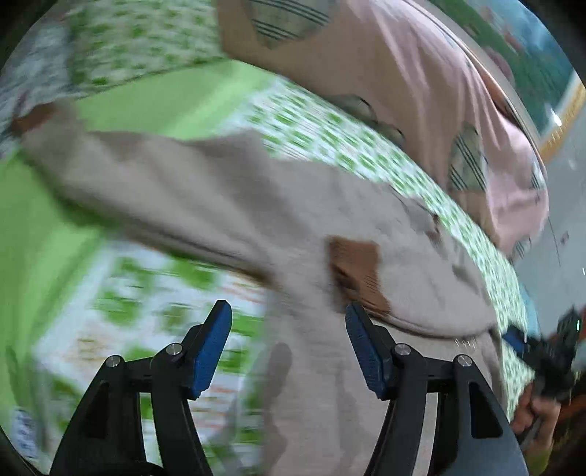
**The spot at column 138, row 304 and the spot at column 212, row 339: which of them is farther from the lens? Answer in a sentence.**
Comparing the spot at column 138, row 304 with the spot at column 212, row 339, the object at greater depth is the spot at column 138, row 304.

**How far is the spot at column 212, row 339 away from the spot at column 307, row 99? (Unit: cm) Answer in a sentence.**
The real-world distance between the spot at column 212, row 339 and the spot at column 307, row 99 is approximately 48.5 centimeters.

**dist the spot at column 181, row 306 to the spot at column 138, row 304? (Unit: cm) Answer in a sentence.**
The real-world distance between the spot at column 181, row 306 and the spot at column 138, row 304 is approximately 3.1 centimeters.

